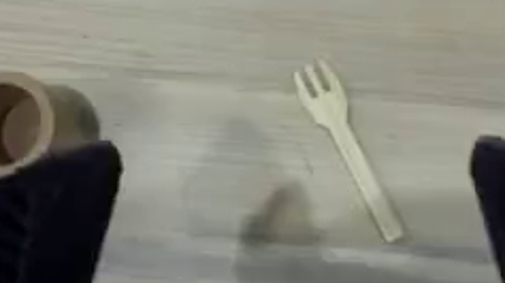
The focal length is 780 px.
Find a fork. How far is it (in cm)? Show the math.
Position in the image: (324, 101)
Edge pixels: (305, 66), (404, 230)
Size in pixels = sqrt((404 - 305)^2 + (230 - 66)^2) = 192 px
Actual size ≈ 11.1 cm
Distance = focal length * actual size / size in pixels = 780 * 11.1 / 192 = 45.1 cm
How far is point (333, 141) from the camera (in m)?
0.453
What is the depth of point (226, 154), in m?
0.456
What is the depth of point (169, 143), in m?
0.458
